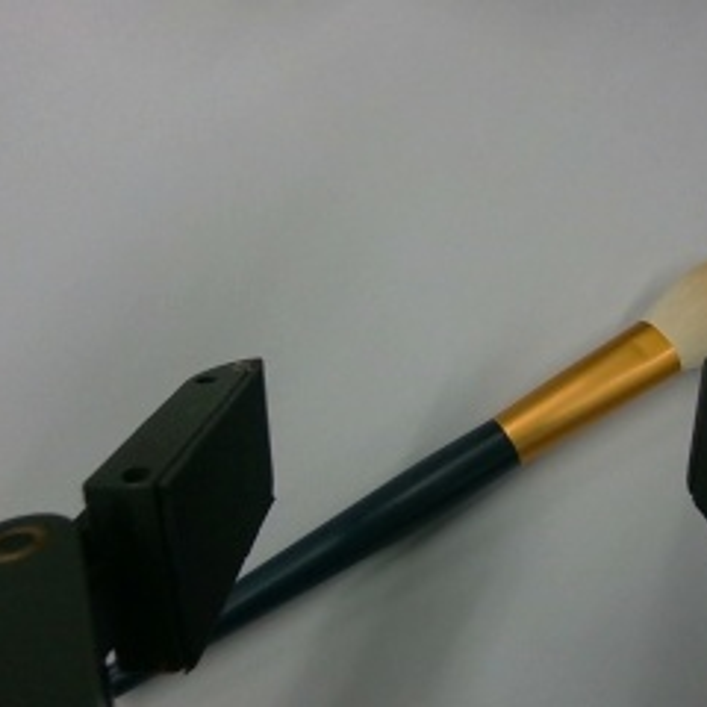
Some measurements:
Holding the camera still, in which sideways direction must the gold ferrule be moved to be centred in the image? left
Is the gold ferrule too wide to be grasped by fingers that can open only to 27 mm? no
